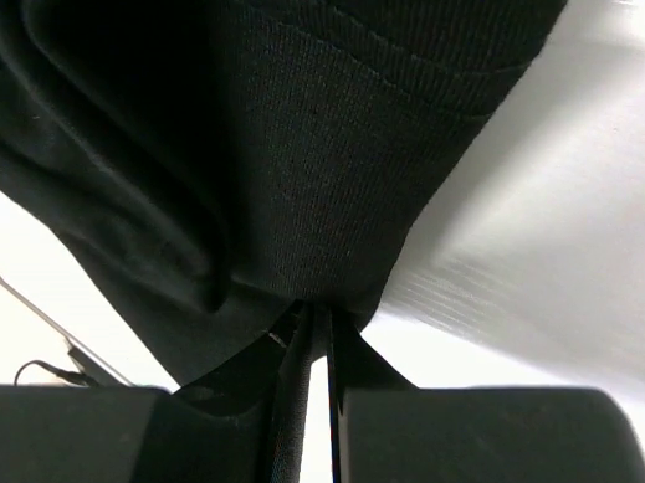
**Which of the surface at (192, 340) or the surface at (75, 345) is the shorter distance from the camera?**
surface at (192, 340)

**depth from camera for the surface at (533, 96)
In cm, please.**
8.4

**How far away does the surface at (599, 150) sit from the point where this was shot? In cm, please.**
8.0

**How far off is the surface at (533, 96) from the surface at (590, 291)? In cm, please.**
4.2

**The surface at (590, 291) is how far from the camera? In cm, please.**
9.7

